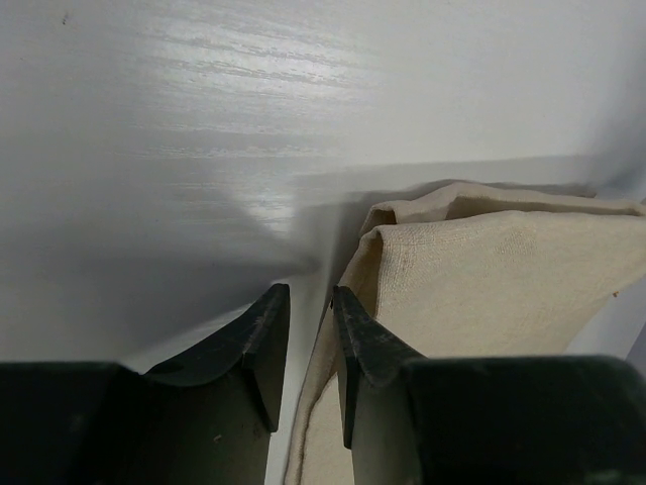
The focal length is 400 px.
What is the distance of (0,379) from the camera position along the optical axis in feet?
0.112

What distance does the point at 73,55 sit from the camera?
9.0cm

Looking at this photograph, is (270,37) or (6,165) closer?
(6,165)

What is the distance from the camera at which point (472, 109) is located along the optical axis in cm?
17.8

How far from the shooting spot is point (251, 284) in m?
0.147

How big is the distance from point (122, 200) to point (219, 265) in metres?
0.038

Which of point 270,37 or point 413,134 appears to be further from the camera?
point 413,134

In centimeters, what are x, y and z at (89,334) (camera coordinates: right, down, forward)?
(-7.2, 2.6, 11.9)

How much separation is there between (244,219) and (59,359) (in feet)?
0.228

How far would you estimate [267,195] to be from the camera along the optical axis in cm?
13.5

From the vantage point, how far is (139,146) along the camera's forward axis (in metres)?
0.106

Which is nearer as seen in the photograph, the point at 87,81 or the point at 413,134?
the point at 87,81

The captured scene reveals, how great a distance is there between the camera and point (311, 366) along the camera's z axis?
181mm

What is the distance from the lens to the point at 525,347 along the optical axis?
290 millimetres

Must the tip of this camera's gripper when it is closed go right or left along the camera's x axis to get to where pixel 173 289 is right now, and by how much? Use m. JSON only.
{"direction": "left", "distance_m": 0.044}

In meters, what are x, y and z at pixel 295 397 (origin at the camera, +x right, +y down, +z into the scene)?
(-0.015, 0.072, 0.189)

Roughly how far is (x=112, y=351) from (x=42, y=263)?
3.7cm

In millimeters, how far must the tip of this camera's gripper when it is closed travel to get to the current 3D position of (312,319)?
28

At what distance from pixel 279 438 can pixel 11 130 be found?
0.548 ft

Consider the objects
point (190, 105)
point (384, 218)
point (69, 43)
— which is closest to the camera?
point (69, 43)

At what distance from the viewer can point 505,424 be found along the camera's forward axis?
31 mm

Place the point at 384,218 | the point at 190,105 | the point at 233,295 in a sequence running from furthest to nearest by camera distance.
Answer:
1. the point at 384,218
2. the point at 233,295
3. the point at 190,105

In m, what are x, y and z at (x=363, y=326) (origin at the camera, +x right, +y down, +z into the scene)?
(0.010, 0.020, 0.100)

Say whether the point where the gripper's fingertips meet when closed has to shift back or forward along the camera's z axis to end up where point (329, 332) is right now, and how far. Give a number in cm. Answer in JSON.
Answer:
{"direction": "forward", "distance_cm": 2.6}

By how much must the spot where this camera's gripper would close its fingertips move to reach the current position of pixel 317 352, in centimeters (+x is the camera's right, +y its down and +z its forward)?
(0.2, 3.0, 2.8)

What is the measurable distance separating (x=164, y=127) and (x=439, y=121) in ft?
0.373

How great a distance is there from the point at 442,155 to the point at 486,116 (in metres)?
0.031
